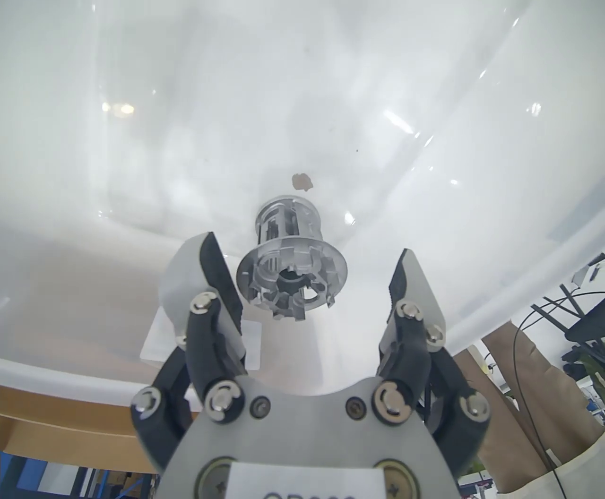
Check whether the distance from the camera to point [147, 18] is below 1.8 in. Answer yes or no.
no
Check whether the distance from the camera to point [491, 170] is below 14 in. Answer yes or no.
yes
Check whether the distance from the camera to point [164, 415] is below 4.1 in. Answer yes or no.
yes
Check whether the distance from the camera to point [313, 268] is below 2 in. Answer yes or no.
no
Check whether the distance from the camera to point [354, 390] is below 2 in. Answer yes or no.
no
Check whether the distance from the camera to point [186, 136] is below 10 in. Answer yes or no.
yes
